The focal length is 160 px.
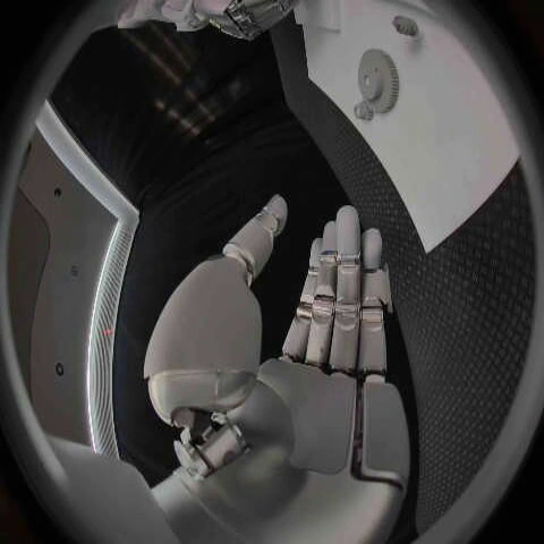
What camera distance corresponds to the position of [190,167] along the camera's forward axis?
1185 millimetres

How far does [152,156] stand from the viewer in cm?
102.3

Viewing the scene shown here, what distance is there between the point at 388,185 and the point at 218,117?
1338 millimetres

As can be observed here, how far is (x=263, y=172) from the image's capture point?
0.877 metres

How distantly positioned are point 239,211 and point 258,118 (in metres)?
0.779

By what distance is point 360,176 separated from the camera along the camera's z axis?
0.732 feet

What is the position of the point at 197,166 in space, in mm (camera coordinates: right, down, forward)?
(-677, -757, 1152)

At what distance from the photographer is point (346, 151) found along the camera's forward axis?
237mm

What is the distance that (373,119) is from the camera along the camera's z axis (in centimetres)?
13.4

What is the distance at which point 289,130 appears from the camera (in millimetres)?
915

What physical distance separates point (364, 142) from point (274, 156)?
0.841m

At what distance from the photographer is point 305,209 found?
708mm

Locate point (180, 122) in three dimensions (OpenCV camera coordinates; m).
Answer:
(-0.751, -0.965, 0.886)

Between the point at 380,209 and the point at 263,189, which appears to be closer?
the point at 380,209

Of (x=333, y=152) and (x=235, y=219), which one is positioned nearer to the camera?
(x=333, y=152)

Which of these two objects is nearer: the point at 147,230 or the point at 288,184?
the point at 288,184

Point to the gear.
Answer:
(377, 77)

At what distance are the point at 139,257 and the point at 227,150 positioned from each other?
112.0 centimetres
